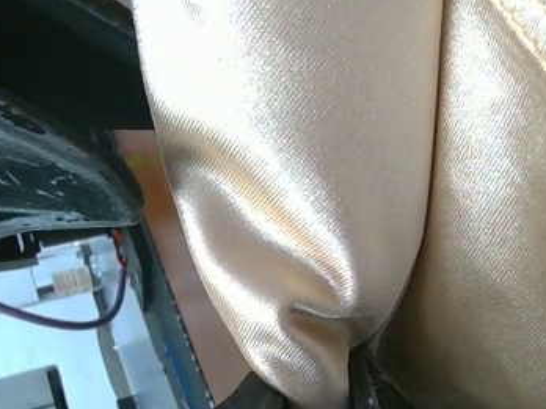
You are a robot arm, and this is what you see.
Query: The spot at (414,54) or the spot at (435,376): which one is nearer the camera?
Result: The spot at (414,54).
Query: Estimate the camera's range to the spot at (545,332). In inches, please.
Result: About 3.5 inches.
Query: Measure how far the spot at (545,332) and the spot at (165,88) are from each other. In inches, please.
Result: About 2.8 inches.
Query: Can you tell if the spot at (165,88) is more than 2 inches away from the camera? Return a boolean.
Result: True
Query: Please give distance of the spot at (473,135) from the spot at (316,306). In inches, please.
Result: About 1.5 inches.
